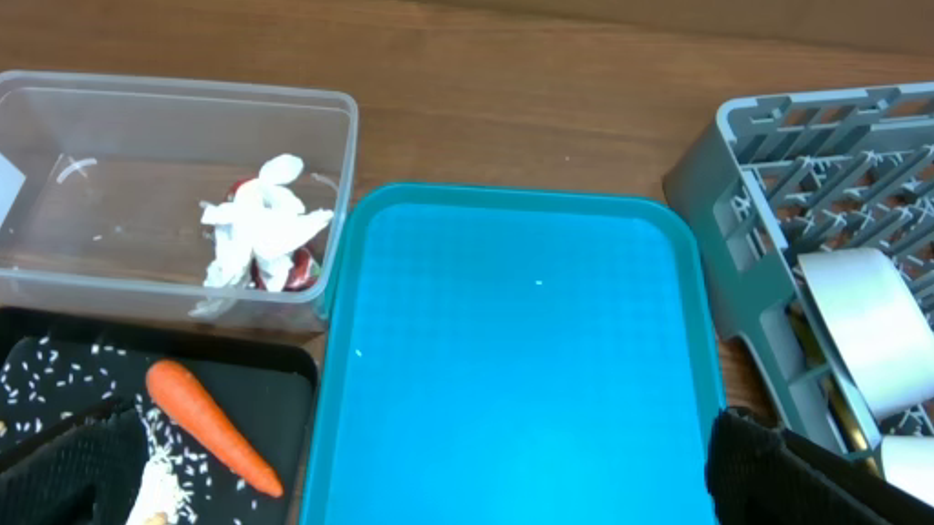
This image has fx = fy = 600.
The teal tray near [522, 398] is at a depth of 45.5 centimetres.
Compared with the fingertips, the teal tray sits off to the side by 7.2 centimetres right.
